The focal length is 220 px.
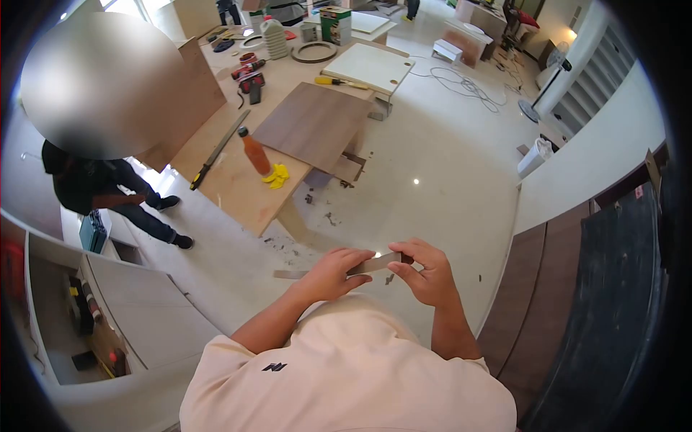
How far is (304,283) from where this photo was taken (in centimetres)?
38.0

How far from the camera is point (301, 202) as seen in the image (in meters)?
1.486

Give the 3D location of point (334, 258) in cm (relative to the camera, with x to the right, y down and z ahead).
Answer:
(-0.7, 7.3, 39.5)

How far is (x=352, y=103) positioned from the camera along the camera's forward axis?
2.561 ft

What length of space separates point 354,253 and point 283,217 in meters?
0.903

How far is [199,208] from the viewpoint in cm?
150.0

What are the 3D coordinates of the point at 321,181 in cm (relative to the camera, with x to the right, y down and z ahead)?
(-11.6, -25.3, 153.4)

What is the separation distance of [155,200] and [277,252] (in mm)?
1169

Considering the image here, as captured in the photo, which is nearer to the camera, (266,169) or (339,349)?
(339,349)

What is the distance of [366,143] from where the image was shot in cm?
165.1

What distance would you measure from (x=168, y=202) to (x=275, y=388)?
1.885 meters

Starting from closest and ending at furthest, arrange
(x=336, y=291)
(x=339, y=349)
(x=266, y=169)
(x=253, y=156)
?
(x=339, y=349)
(x=336, y=291)
(x=253, y=156)
(x=266, y=169)

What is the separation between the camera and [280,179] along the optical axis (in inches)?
27.65

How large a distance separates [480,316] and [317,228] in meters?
1.348

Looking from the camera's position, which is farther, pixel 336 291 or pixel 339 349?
pixel 336 291

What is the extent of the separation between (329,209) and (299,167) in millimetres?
772

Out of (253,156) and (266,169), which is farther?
(266,169)

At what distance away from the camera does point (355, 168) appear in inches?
61.70

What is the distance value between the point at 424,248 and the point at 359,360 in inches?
7.10

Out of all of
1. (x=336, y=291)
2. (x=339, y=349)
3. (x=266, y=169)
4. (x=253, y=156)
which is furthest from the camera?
(x=266, y=169)

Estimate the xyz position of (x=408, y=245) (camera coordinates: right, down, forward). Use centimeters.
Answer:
(10.1, 4.0, 30.6)

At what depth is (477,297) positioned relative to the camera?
131.4cm

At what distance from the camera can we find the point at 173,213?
4.836 feet
